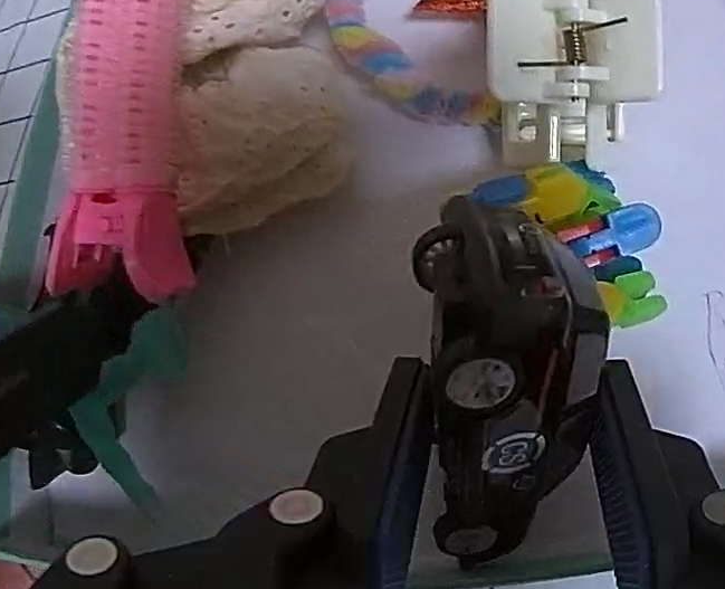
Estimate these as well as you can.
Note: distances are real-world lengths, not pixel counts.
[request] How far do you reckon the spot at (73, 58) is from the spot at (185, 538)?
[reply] About 0.118 metres apart.
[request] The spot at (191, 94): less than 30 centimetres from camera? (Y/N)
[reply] Y
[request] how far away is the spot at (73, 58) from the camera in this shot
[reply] 0.144 metres, roughly.
